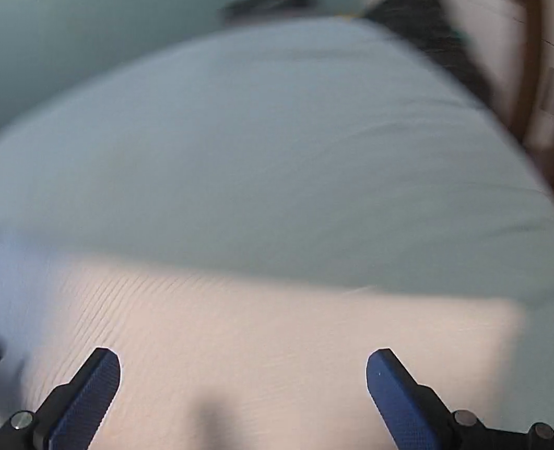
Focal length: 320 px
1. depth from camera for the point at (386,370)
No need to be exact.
Estimated at 0.10 m.
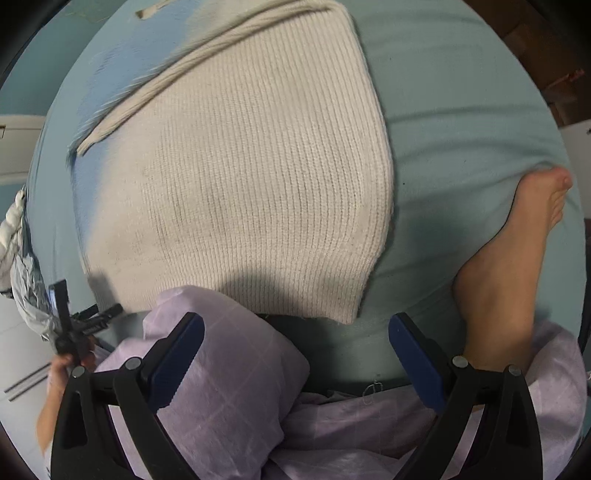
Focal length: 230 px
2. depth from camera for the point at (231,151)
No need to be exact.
Estimated at 0.22 m.
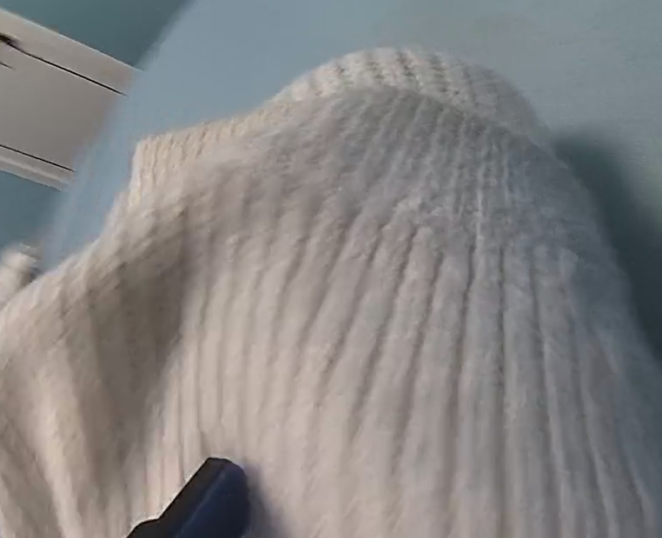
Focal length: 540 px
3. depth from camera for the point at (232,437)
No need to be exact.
Estimated at 0.12 m.
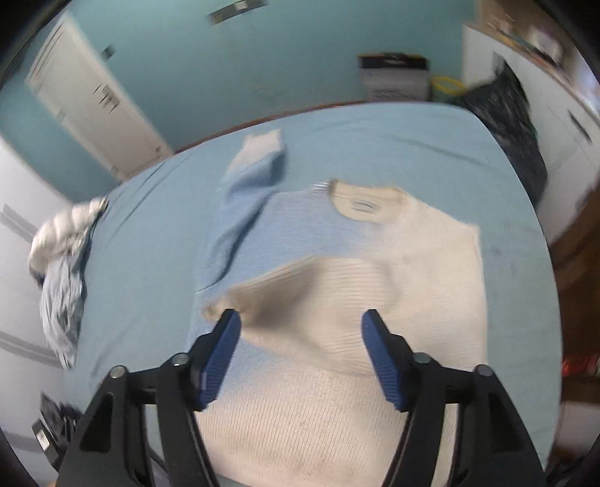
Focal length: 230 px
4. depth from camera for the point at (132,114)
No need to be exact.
Estimated at 1.27 m.
